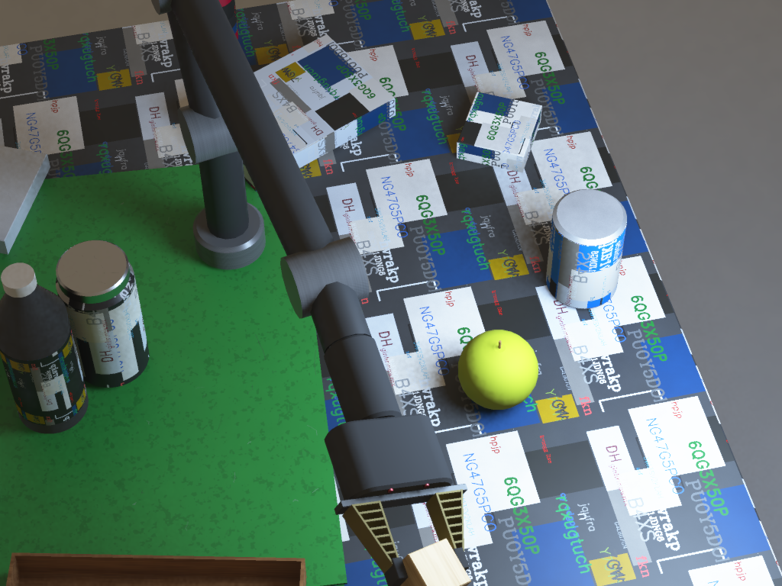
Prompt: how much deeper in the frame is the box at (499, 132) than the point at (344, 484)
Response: 0.51 metres

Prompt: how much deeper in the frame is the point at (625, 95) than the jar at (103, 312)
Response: 1.46 metres

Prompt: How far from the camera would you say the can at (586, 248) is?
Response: 1.74 metres

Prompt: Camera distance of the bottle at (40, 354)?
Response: 1.62 metres

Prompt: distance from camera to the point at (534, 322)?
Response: 1.81 metres

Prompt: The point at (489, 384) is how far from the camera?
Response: 1.69 metres

